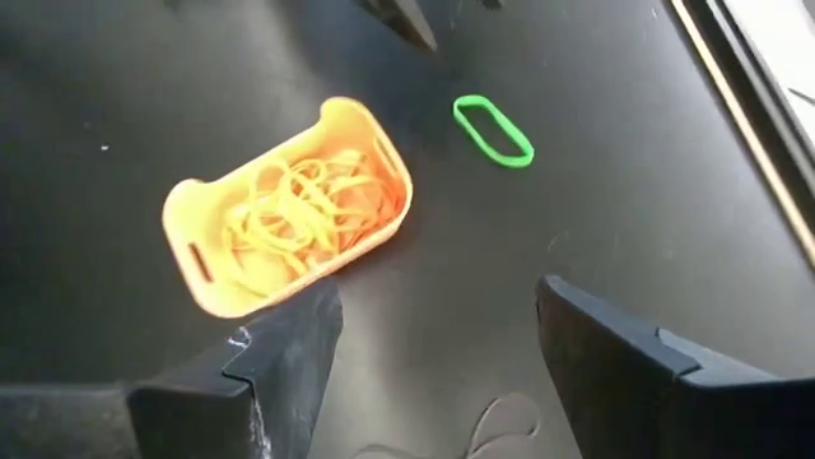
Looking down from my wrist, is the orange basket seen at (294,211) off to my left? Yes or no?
Yes.
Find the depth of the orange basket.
12.3 inches.
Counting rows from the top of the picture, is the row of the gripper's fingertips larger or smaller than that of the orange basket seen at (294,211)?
Larger.
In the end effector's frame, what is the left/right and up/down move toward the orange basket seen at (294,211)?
Left 3.7 inches / down 1.7 inches.
